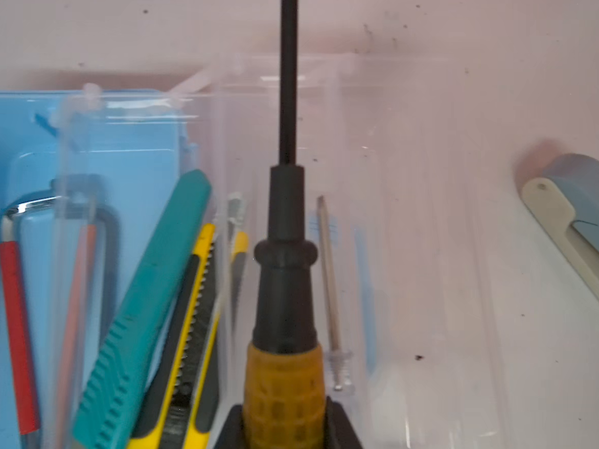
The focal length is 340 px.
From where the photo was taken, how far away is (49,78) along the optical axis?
0.928 ft

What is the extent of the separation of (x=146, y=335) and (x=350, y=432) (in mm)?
129

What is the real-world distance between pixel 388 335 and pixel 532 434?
0.138 meters

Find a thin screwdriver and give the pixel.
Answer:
(328, 267)

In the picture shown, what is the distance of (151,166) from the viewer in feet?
0.913

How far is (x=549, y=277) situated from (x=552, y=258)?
1.6 centimetres

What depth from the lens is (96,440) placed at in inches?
6.22

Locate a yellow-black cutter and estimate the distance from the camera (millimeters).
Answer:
[182,373], 175 millimeters

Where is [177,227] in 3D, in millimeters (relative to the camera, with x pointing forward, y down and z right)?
(188, 1, -68)

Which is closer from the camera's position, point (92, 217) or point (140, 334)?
point (140, 334)

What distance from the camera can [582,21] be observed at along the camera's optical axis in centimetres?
37.4

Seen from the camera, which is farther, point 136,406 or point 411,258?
point 411,258

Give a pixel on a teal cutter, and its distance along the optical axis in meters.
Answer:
(151, 293), 0.177 meters

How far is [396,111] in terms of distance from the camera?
1.062 feet

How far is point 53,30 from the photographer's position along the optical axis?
0.291m

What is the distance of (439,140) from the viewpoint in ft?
1.063

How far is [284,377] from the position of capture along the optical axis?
78 millimetres

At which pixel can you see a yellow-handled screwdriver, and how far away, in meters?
[283,293], 0.082 meters

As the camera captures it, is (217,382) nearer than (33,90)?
Yes

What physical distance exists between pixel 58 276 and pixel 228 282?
0.520 feet

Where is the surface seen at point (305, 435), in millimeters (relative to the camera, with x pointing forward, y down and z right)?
(78, 45, 1)
